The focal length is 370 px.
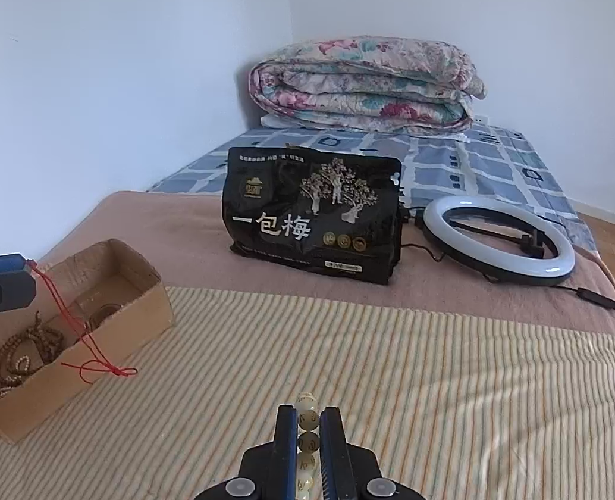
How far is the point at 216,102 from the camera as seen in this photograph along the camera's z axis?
1084mm

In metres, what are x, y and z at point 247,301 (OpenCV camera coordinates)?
(-0.071, 0.060, 0.424)

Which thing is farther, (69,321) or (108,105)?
(108,105)

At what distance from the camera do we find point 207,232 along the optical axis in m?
0.59

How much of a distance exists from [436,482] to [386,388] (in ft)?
0.33

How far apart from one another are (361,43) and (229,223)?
854mm

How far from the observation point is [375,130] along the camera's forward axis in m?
1.14

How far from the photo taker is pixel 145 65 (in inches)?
30.17

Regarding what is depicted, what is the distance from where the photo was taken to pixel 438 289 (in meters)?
0.43

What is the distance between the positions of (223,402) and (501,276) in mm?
369

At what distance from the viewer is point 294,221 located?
0.47m

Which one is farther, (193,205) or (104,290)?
(193,205)

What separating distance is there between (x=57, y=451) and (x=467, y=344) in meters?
0.43

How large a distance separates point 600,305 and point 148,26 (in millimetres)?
1076

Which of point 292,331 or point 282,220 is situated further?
point 282,220

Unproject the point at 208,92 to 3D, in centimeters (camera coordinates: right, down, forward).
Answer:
(-29.5, -49.6, 103.1)

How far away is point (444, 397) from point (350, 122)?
1020mm

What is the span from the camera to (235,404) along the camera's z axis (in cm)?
30.2

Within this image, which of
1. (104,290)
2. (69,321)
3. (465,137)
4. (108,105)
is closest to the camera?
(69,321)

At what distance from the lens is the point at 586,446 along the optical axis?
0.23 m

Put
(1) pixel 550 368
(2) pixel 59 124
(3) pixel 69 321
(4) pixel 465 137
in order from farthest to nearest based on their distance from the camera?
(4) pixel 465 137, (2) pixel 59 124, (3) pixel 69 321, (1) pixel 550 368

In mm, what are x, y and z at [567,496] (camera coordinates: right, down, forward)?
(221, 188, 193)

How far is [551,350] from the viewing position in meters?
0.33
